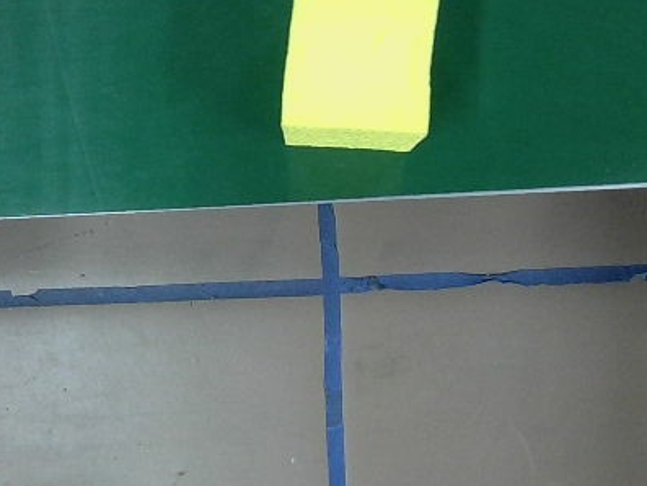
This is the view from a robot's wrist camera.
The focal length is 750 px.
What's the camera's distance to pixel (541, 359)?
Pixel (541, 359) sits about 0.461 metres away.
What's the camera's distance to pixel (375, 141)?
Pixel (375, 141) sits about 0.358 metres away.
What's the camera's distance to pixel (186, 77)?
Pixel (186, 77) sits about 0.373 metres away.
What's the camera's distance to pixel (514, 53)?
Pixel (514, 53) sits about 0.376 metres away.
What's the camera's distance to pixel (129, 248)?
Pixel (129, 248) sits about 0.452 metres away.
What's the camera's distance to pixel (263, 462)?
Pixel (263, 462) sits about 0.460 metres away.
